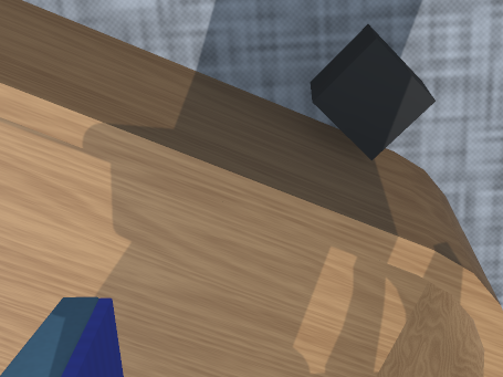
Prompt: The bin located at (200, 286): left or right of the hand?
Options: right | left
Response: left

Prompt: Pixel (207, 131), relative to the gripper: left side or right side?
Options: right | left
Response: left

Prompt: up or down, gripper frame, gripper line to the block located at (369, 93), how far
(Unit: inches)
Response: 0.1 in up

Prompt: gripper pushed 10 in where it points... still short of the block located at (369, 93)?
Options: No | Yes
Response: No

